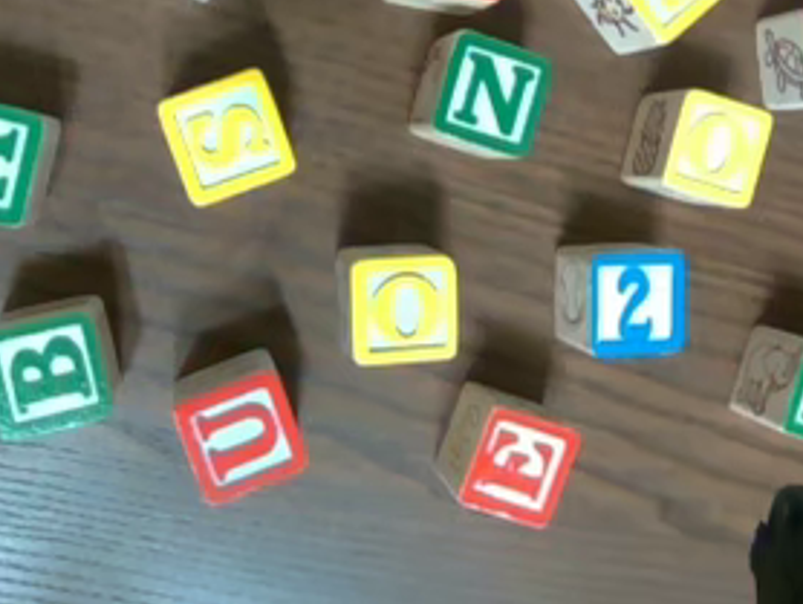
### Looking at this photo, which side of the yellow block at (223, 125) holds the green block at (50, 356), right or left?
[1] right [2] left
[2] left

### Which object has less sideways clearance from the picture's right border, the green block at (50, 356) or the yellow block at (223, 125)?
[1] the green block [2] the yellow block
[2] the yellow block

